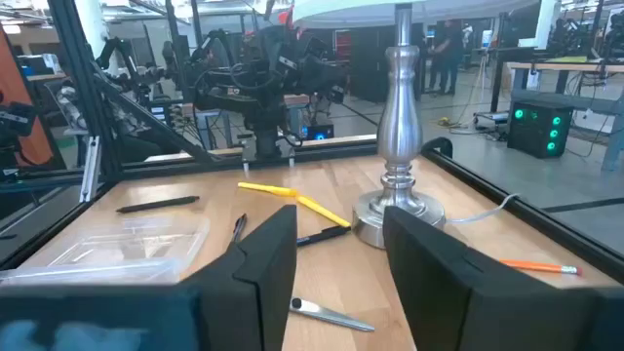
Operator check: the orange pencil left or right of TCP?
Right.
In image space from the wrist cam, does the gripper go up or down toward the orange pencil?
Down.
Would a 0.09 m advance of the TCP along its approach vector fall short of the orange pencil? (Y/N)
Y.
Does the robot need to move its hand up or down, as its camera sees things, to point at the black pen @ (x=336, y=230)?
Down.
